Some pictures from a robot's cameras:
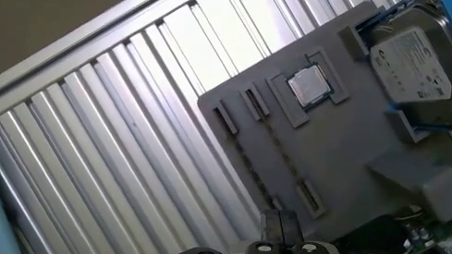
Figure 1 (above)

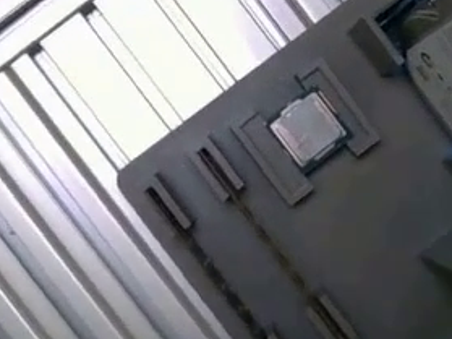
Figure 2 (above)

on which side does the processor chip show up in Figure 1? Right.
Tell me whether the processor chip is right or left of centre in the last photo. Right.
